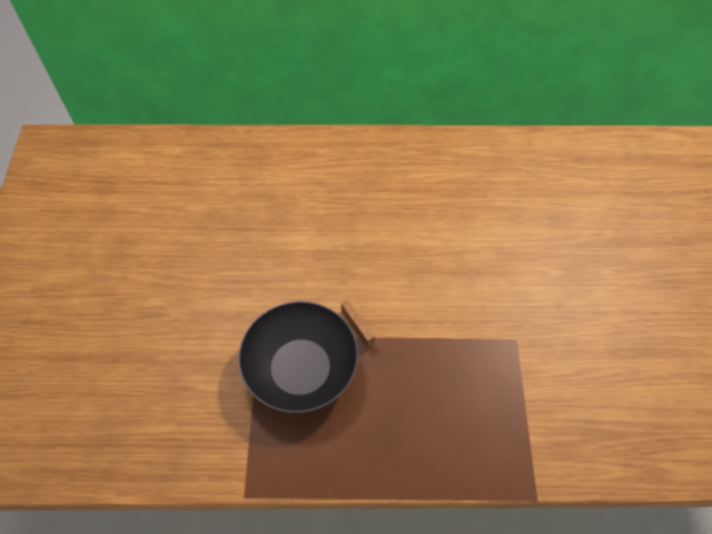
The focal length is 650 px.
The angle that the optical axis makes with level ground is 59 degrees.
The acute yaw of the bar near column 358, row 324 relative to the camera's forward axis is 34 degrees.
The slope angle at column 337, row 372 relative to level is 39 degrees.
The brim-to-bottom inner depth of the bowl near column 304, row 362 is 40 mm.
